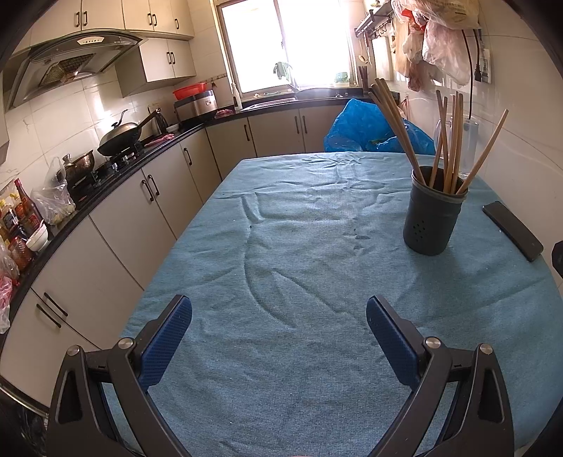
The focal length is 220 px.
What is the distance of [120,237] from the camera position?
2.558 ft

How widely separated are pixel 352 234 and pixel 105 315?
3.203 feet

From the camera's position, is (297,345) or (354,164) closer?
(297,345)

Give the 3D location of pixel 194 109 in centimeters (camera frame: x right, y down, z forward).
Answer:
(-62.7, -93.1, 130.8)

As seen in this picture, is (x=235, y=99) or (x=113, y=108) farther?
(x=235, y=99)

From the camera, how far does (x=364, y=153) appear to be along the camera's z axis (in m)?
0.543

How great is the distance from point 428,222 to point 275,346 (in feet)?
0.753

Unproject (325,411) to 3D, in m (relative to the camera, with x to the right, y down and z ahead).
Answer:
(0.040, 0.153, 0.138)

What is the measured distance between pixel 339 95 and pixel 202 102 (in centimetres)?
102.0

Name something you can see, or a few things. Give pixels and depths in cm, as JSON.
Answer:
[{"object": "dark grey utensil holder", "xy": [434, 213], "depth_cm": 20.9}, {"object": "blue tablecloth", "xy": [299, 246], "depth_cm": 30.7}]

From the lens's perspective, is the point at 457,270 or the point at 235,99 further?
the point at 235,99

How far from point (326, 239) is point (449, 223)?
17.8cm

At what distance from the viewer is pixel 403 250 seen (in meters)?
0.266

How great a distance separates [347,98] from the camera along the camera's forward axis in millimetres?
1179

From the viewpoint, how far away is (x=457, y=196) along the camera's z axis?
183mm

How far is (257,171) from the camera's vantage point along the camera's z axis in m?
0.549

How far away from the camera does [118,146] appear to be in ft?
3.013

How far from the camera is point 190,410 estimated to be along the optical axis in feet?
0.476
